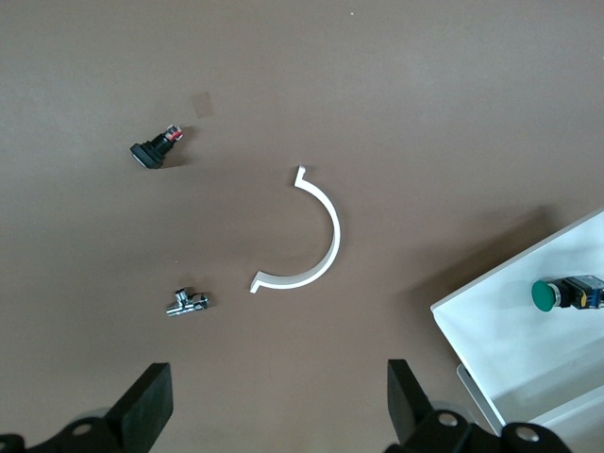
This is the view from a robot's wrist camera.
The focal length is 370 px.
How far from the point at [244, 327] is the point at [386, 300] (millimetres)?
222 mm
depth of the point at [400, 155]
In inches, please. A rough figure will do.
19 in
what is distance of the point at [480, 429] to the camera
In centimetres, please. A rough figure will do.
11 cm
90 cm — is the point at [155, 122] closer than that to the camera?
yes
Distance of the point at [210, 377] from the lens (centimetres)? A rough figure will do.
59 cm
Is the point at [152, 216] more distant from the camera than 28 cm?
yes
